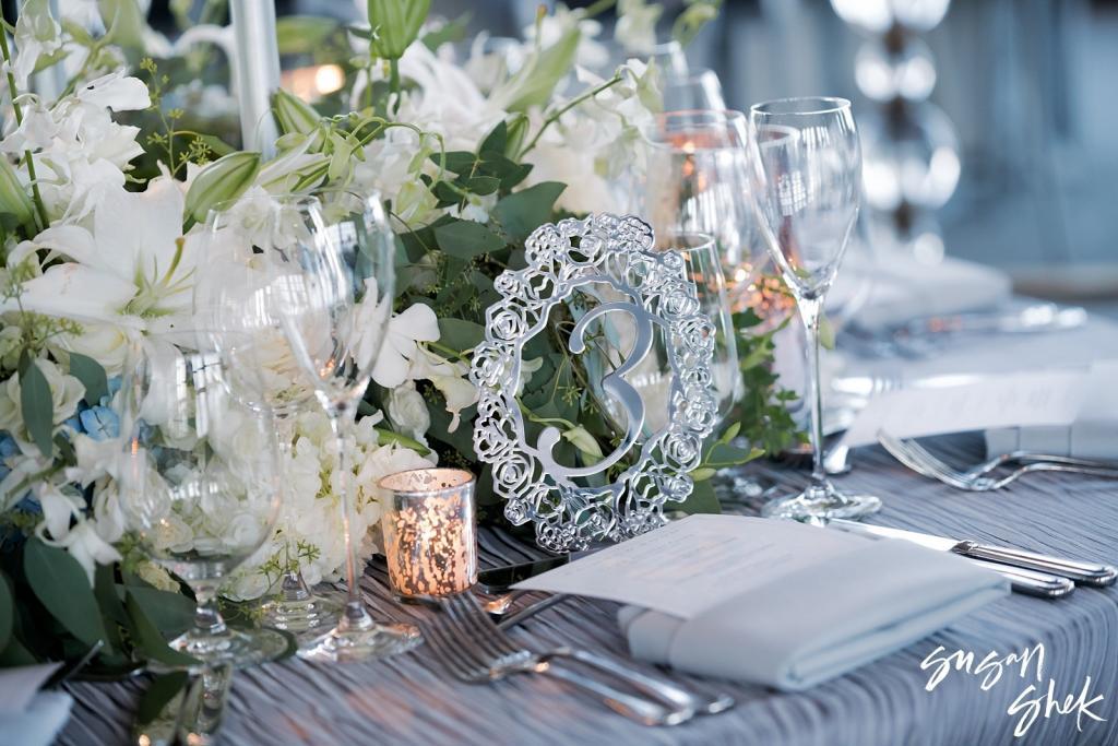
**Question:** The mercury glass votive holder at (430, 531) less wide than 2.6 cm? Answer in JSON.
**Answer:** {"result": false}

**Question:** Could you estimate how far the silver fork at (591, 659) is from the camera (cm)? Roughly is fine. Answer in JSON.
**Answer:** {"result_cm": 87}

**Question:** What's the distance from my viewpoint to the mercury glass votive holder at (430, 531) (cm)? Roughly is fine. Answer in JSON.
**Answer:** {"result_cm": 97}

